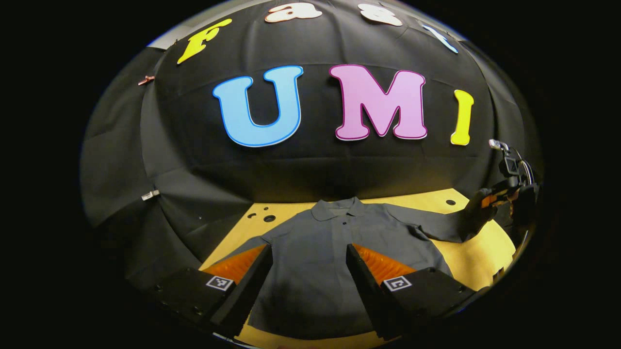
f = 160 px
Estimate how far from the lens pixel (296, 144) is. Report lengths in centimeters.
=> 50.8 centimetres.
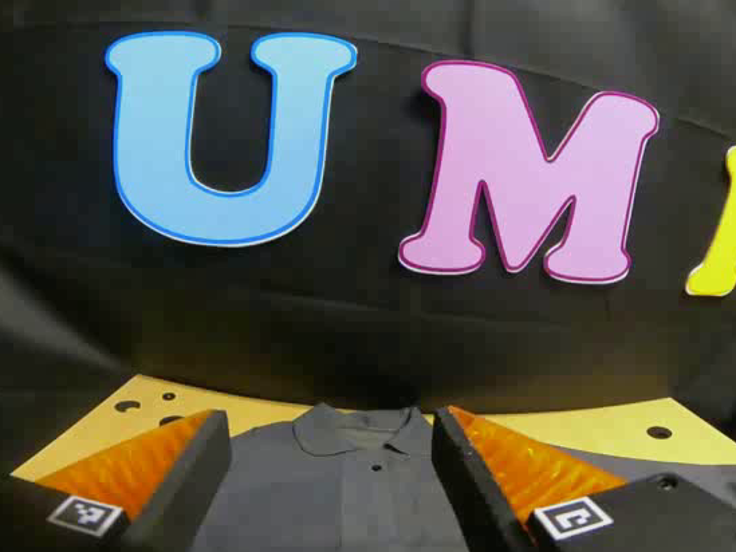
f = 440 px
Estimate how far from the lens the black cloth wall located at (349, 294) is. Report lengths in centimeters.
=> 56.6 centimetres.
